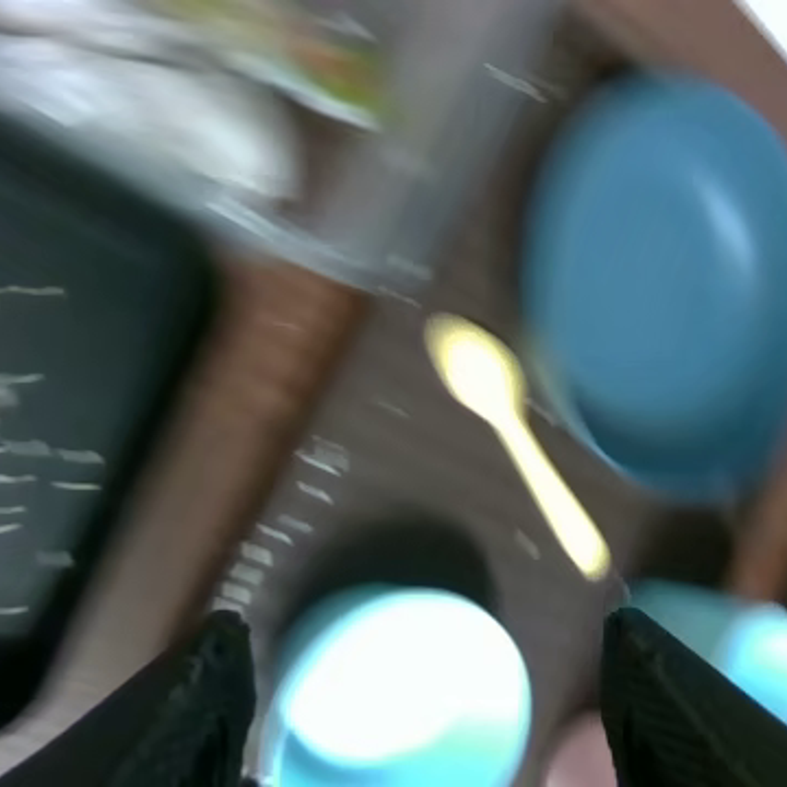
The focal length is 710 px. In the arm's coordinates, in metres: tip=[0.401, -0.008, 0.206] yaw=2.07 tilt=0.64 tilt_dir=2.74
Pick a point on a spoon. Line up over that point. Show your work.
Spoon: at (473, 359)
Going straight down, the gripper lands at: (144, 441)
Gap right in the image ≈ 0.150 m
Gap up in the image ≈ 0.031 m
Image right, in the arm's axes = (cos(yaw), sin(yaw)) = (cos(2.07), sin(2.07)) = (-0.479, 0.878)
Image up, in the arm's axes = (-sin(yaw), cos(yaw)) = (-0.878, -0.479)
Move = gap right · image right + gap up · image up = 0.150 · (-0.479, 0.878) + 0.031 · (-0.878, -0.479) = (-0.099, 0.117) m
Target = tip + move = (0.401, -0.008) + (-0.099, 0.117) = (0.302, 0.109) m
Distance to move = √((-0.099)² + 0.117²) = 0.153 m
Lined up already (within 0.02 m)? 0.153 ≥ 0.02, so no
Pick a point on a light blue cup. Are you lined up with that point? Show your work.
Light blue cup: at (401, 700)
Going straight down, the gripper lands at: (144, 441)
Gap right in the image ≈ 0.115 m
Gap up in the image ≈ -0.136 m
Image right, in the arm's axes = (cos(yaw), sin(yaw)) = (cos(2.07), sin(2.07)) = (-0.479, 0.878)
Image up, in the arm's axes = (-sin(yaw), cos(yaw)) = (-0.878, -0.479)
Move = gap right · image right + gap up · image up = 0.115 · (-0.479, 0.878) + (-0.136) · (-0.878, -0.479) = (0.064, 0.166) m
Target = tip + move = (0.401, -0.008) + (0.064, 0.166) = (0.465, 0.158) m
Distance to move = √(0.064² + 0.166²) = 0.178 m
Lined up (within 0.02 m)? 0.178 ≥ 0.02, so no
